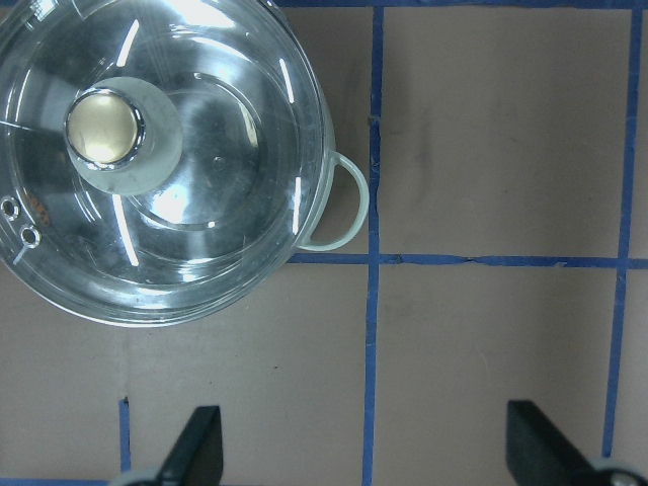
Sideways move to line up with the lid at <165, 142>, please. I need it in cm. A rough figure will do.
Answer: 11 cm left
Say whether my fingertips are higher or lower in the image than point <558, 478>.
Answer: higher
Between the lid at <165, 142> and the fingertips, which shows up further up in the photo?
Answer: the lid at <165, 142>
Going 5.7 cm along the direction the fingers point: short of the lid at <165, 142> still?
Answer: yes
